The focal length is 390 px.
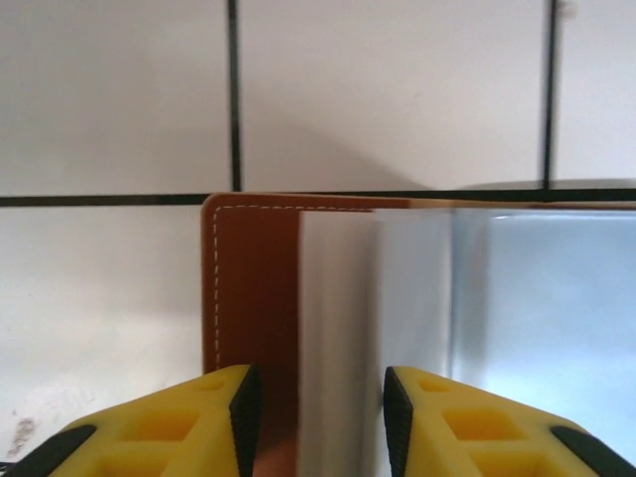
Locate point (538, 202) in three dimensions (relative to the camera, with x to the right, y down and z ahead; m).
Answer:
(0.071, -0.012, 0.124)

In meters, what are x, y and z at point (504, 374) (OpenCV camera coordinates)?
(0.058, 0.041, 0.121)

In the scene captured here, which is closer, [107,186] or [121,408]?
[121,408]

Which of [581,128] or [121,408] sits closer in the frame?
[121,408]

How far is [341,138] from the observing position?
0.127m

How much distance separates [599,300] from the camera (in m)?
0.116

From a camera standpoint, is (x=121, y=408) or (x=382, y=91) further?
(x=382, y=91)

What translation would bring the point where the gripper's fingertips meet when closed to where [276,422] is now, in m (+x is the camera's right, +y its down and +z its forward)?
(-0.012, 0.013, 0.007)

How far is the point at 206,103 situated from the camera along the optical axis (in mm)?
130

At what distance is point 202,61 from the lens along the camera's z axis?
0.129 meters

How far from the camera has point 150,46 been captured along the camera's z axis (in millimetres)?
129

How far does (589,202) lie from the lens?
0.123 meters

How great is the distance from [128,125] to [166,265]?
4.9 centimetres

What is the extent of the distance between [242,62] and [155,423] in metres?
0.108

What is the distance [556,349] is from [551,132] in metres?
0.067

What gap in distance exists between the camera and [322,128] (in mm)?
127

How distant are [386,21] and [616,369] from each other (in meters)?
0.129

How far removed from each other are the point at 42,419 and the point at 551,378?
0.178 m

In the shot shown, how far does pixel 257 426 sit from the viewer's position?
9.6 cm

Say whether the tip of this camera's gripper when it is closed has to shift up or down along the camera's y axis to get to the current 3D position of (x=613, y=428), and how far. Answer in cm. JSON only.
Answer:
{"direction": "down", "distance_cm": 2.5}

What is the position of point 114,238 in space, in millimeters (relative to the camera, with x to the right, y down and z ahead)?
(-70, -1, 137)

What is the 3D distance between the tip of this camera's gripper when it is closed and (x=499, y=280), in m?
0.063

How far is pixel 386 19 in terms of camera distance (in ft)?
0.403

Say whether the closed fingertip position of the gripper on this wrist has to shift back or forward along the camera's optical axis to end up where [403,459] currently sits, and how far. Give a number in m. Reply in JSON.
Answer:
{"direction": "back", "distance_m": 0.018}

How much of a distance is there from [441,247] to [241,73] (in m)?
0.085
